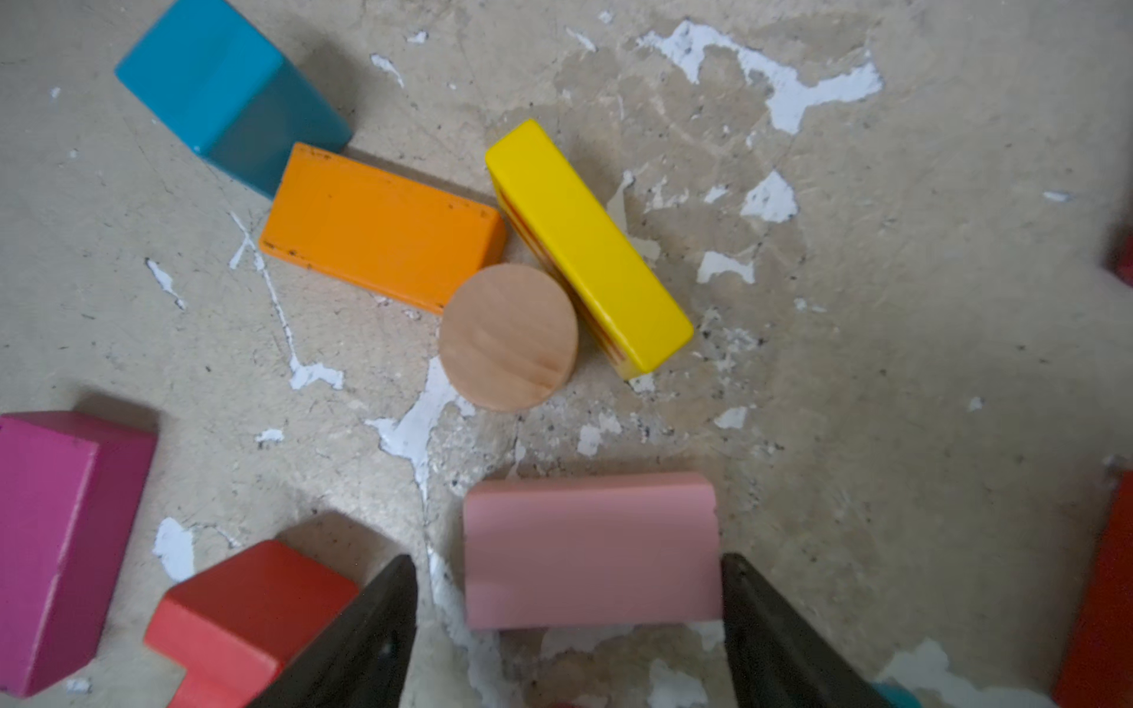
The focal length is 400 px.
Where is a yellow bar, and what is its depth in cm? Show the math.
Location: (589, 245)
Endpoints: (502, 138), (665, 361)
Apparent size = √((665 - 502)² + (361 - 138)²) = 276 px
Real size ≈ 5.9 cm
Depth = focal length × real size / apparent size = 400 × 5.9 / 276 = 8.6 cm
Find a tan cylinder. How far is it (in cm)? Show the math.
Location: (509, 337)
Endpoints: (438, 337), (579, 337)
Apparent size = 579 - 438 = 141 px
Real size ≈ 3.0 cm
Depth = focal length × real size / apparent size = 400 × 3.0 / 141 = 8.5 cm
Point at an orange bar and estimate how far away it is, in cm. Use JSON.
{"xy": [379, 226], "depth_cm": 10.3}
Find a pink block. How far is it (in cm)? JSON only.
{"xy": [589, 546], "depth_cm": 9.5}
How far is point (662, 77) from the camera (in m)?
0.12
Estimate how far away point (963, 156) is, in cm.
11.3
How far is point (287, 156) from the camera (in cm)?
10.7
